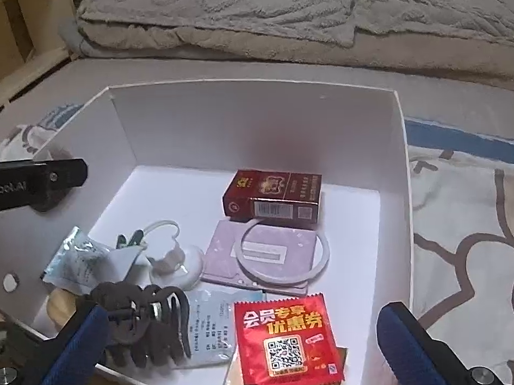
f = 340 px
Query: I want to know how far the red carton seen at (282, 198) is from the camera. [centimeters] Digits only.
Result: 30.1
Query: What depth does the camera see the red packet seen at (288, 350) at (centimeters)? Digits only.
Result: 19.8
